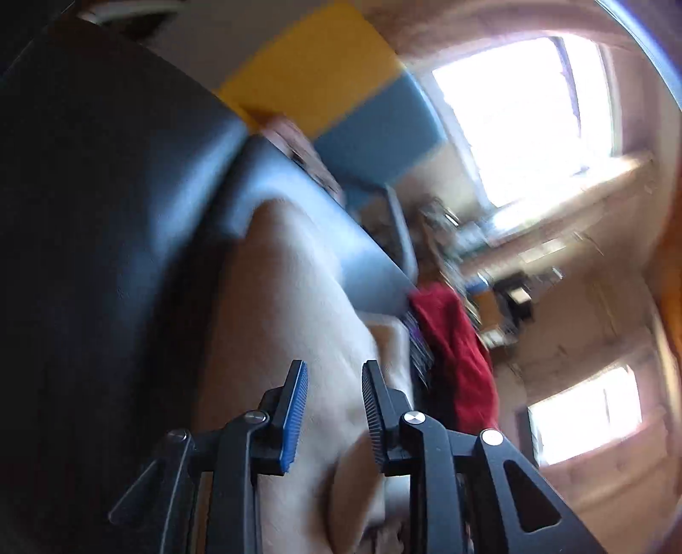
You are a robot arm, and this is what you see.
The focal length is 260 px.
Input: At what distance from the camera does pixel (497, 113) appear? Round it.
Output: Approx. 98 cm
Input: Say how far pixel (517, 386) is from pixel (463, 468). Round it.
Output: Approx. 337 cm
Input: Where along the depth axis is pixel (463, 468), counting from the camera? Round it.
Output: Approx. 6 cm
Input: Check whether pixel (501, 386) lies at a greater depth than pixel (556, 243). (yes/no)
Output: Yes
